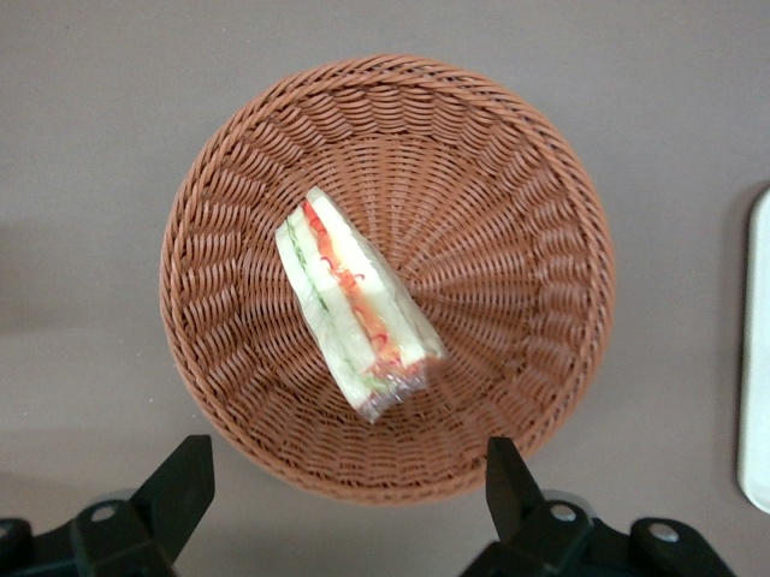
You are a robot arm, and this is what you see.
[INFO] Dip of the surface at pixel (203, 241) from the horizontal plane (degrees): 62
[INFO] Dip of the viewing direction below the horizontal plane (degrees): 82
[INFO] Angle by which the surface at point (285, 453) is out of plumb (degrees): 31
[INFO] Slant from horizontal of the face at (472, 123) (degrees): 67
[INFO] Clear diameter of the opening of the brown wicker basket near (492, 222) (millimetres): 272
